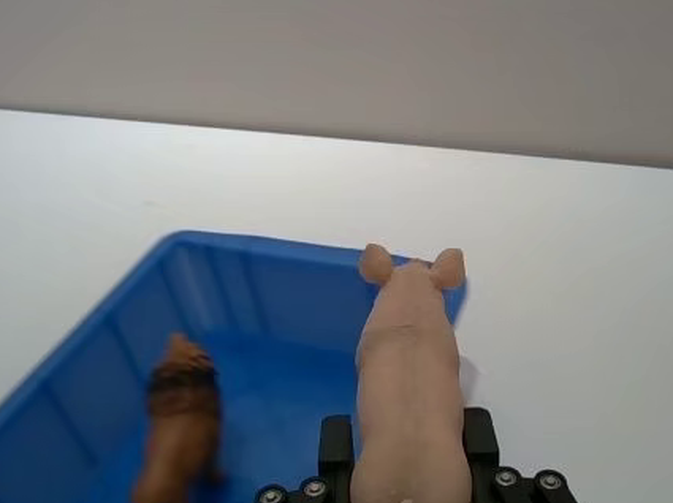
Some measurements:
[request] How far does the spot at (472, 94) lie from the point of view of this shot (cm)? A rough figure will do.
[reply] 53 cm
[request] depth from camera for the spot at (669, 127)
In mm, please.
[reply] 475 mm
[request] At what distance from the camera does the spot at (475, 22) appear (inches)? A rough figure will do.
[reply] 19 in
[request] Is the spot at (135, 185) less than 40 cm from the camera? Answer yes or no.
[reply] no
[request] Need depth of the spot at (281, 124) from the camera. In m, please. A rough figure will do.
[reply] 0.63 m
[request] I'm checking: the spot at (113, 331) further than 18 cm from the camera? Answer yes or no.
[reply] yes
